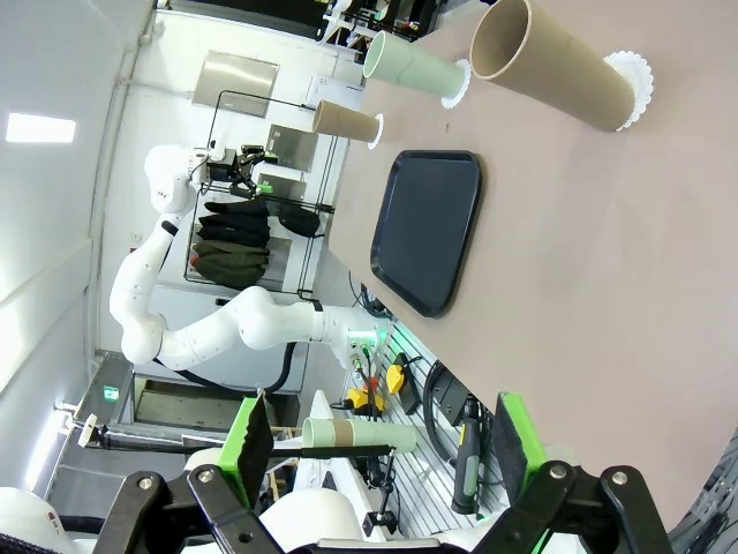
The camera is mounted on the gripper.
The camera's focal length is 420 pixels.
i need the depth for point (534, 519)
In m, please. 0.077m
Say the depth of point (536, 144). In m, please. 0.473m
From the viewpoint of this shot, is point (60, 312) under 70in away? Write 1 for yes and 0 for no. 0
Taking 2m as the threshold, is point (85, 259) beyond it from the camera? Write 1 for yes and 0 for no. 1
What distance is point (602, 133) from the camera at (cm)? 37.4cm
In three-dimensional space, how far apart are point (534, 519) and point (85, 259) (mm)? 4507mm
